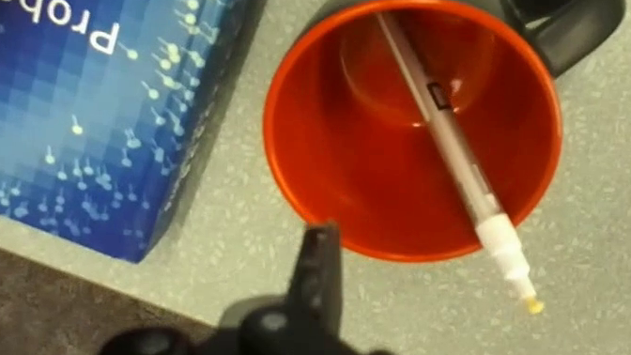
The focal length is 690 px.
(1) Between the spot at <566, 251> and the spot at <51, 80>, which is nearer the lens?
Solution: spot at <51, 80>
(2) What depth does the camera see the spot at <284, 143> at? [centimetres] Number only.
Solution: 21.8
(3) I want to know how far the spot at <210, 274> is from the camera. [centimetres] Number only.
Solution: 35.3
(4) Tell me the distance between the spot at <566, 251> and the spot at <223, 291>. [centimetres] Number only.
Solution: 17.1
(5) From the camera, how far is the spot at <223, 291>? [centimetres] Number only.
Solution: 35.7
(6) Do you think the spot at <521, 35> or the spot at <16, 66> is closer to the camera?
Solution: spot at <521, 35>
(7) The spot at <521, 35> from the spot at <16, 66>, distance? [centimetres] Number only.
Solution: 18.6
